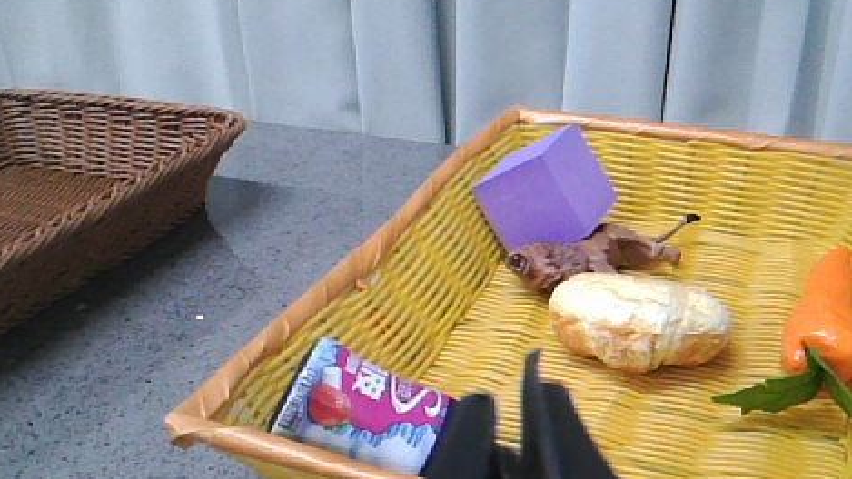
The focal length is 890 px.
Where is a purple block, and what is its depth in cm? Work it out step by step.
Position in the image: (551, 189)
Edge pixels: (491, 223), (601, 168)
Apparent span = √((601 − 491)² + (223 − 168)²) = 123 px
True span ≈ 8.1 cm
Depth = focal length × true span ÷ apparent span = 890 × 8.1 ÷ 123 = 58.6 cm
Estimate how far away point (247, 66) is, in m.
0.858
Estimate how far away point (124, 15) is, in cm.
88.5
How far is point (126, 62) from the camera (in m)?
0.910
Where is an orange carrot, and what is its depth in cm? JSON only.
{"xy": [825, 323], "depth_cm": 45.5}
